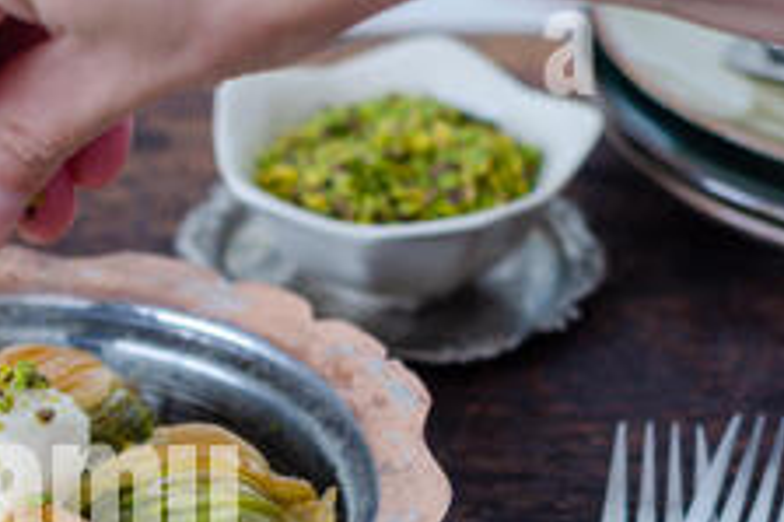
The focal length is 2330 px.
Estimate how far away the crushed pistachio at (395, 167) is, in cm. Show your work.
Endpoints: (253, 163), (542, 163)
Actual size ≈ 8.6 cm
Size in the image = 542 − 253 = 289 px
Depth = focal length × actual size ÷ size in the image = 2330 × 8.6 ÷ 289 = 69.3 cm
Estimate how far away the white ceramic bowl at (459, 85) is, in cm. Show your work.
Endpoints: (213, 136), (601, 136)
Actual size ≈ 11.8 cm
Size in the image = 601 − 213 = 388 px
Depth = focal length × actual size ÷ size in the image = 2330 × 11.8 ÷ 388 = 70.9 cm
